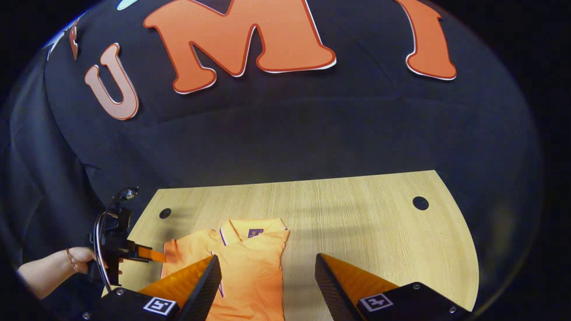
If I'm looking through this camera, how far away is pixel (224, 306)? 24.7 centimeters
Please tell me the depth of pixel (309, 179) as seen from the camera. 58.0 centimeters
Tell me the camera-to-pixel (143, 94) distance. 36.7 centimeters
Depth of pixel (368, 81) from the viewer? 33.0 centimeters
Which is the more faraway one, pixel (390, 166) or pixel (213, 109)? pixel (390, 166)
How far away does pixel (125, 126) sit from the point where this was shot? 44.5 centimeters
